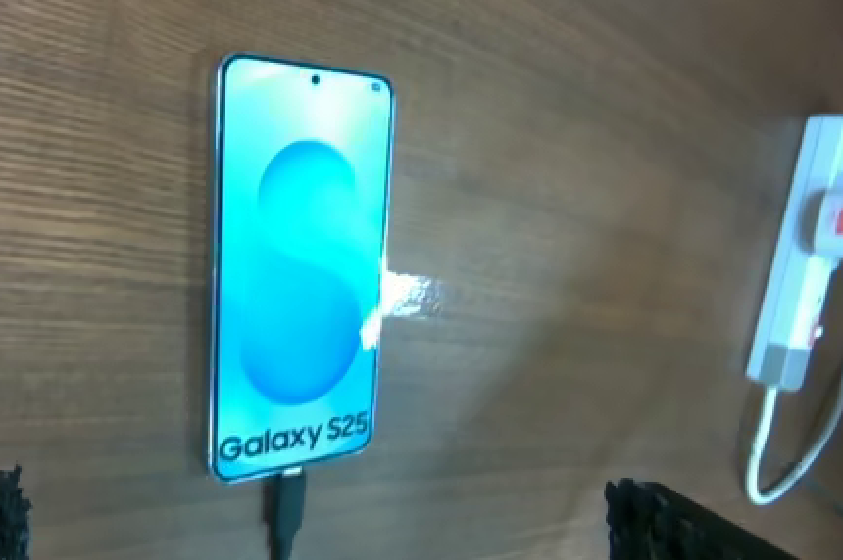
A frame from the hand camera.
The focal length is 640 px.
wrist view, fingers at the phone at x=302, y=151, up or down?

Move the hand up.

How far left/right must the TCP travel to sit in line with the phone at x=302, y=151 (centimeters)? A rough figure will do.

Around 1 centimeter to the left.

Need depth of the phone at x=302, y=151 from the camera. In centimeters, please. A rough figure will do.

Around 22 centimeters.

